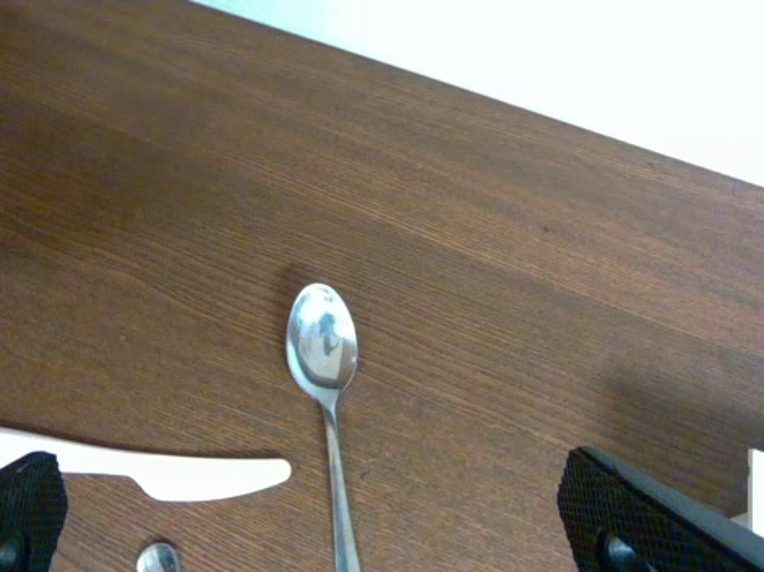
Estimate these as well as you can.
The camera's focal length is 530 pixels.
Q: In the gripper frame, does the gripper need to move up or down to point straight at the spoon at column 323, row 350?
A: In the gripper's frame, the vertical direction toward the spoon at column 323, row 350 is down.
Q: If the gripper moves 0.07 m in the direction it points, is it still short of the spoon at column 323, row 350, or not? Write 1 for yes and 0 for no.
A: 1
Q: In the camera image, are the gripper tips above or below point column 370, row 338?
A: The gripper tips appear below point column 370, row 338 in the camera image.
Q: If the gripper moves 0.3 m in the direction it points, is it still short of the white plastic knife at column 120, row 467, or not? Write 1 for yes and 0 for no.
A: 0
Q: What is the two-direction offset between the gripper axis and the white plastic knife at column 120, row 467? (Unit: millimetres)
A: Go 103 mm to the left and 132 mm down.
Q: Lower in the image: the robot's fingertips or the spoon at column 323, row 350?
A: The robot's fingertips are lower in the image.
